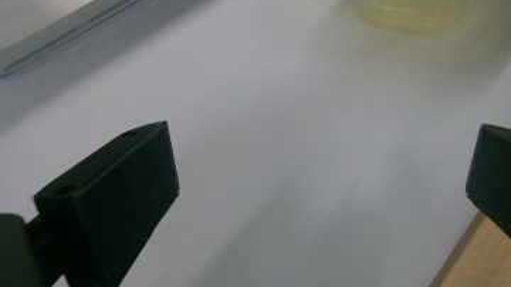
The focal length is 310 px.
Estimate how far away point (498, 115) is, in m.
0.149
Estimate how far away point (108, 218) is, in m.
0.064
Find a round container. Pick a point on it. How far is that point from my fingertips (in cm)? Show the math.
Where the fingertips would meet: at (328, 159), depth: about 11.2 cm
Round container: at (415, 0), depth: about 19.8 cm
Ahead = object depth - fingertip depth = 19.8 - 11.2 = 8.6 cm
Right of the fingertips: about 6.4 cm
Down from the fingertips: about -9.8 cm
Distance = sqrt(ahead^2 + right^2 + down^2) = sqrt(8.6^2 + 6.4^2 + (-9.8)^2) = 14.5 cm
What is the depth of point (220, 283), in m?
0.118
